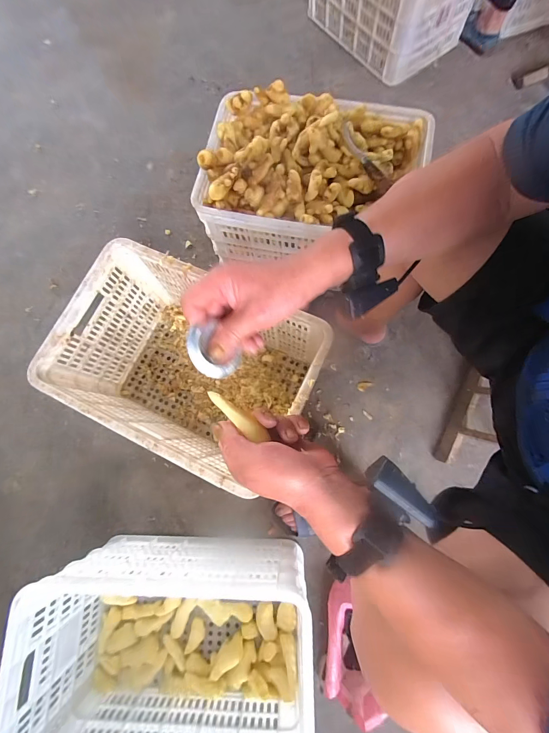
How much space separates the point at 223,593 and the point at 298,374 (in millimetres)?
503

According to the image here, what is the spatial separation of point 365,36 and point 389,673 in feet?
5.145

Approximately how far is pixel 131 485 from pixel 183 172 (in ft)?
3.226

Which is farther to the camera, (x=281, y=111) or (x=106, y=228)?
(x=106, y=228)

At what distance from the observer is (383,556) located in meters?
0.267

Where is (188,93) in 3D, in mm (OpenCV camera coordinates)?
(-292, -926, 1045)

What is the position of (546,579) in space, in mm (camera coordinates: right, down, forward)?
(289, 226, 327)

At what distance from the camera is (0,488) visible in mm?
818

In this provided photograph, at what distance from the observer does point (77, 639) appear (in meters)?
0.643

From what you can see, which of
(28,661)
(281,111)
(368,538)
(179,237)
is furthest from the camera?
(179,237)

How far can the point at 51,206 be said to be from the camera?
3.226 ft

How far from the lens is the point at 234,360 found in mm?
328

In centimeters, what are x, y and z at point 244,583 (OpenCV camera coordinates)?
(-5.6, 40.0, 56.9)

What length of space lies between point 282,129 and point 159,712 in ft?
4.144

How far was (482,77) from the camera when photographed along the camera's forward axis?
1.013 m

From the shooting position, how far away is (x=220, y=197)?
2.134ft

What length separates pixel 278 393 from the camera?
2.716 ft

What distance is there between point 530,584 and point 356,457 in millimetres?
467

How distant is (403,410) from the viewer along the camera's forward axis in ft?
2.705

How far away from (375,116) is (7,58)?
3.973 feet

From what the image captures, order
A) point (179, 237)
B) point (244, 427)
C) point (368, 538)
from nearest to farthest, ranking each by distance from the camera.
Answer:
point (368, 538) → point (244, 427) → point (179, 237)

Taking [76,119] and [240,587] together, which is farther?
[76,119]

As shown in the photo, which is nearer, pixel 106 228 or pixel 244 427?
pixel 244 427
